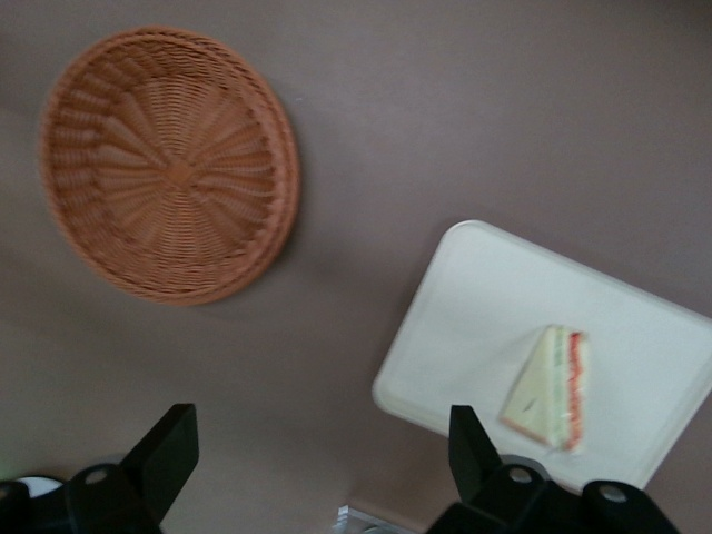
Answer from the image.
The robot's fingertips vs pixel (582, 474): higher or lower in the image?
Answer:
Higher.
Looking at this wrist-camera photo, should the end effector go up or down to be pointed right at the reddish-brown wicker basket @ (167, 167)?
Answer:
Up.
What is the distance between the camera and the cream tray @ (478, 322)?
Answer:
53.1cm.
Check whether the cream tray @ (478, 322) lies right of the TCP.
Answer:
Yes.
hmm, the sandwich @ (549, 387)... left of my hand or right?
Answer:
Right.
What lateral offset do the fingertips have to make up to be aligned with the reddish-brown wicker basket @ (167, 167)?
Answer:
21.0cm left.
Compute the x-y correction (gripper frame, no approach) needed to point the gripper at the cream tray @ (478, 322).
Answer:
16.2cm right / 6.9cm down.
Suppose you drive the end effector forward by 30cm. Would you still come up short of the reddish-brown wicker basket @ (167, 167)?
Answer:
Yes.
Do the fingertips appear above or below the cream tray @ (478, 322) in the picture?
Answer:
Below.
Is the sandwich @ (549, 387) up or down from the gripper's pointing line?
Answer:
Down.
